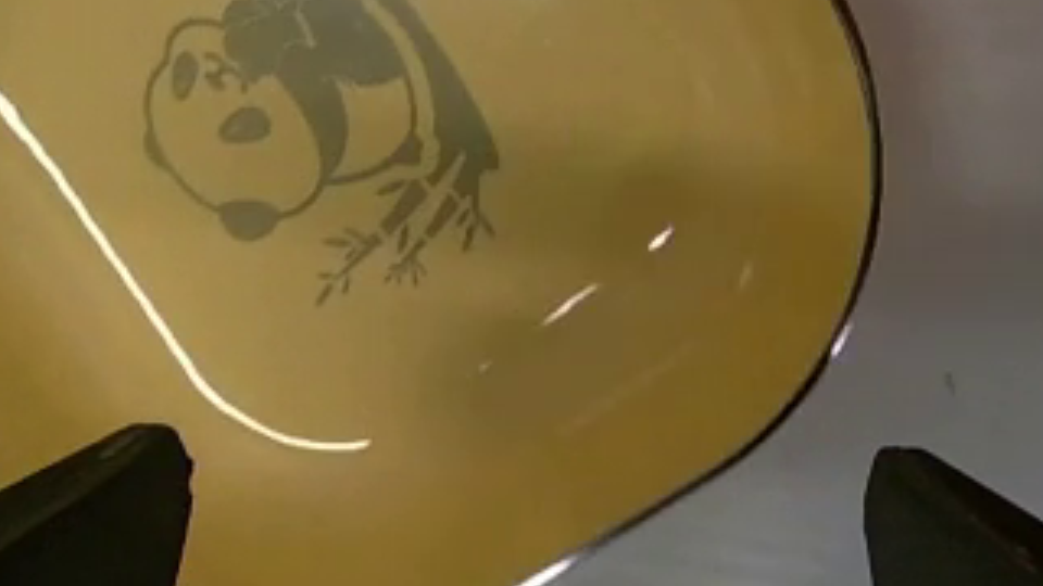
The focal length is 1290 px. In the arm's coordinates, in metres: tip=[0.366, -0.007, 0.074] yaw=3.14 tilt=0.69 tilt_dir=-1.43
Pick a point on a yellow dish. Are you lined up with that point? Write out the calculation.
Yellow dish: pixel (268, 34)
Going straight down, the gripper lands at: (573, 360)
Offset right in the image ≈ -0.049 m
Offset up in the image ≈ 0.050 m
Image right, in the arm's axes = (cos(yaw), sin(yaw)) = (cos(3.14), sin(3.14)) = (-1.000, 0.002)
Image up, in the arm's axes = (-sin(yaw), cos(yaw)) = (-0.002, -1.000)
Move = offset right × image right + offset up × image up = -0.049 × (-1.000, 0.002) + 0.050 × (-0.002, -1.000) = (0.049, -0.050) m
Goal = tip + move = (0.366, -0.007) + (0.049, -0.050) = (0.415, -0.057) m
Distance to move = √(0.049² + (-0.050)²) = 0.070 m
Lined up (within 0.02 m)? 0.070 ≥ 0.02, so no
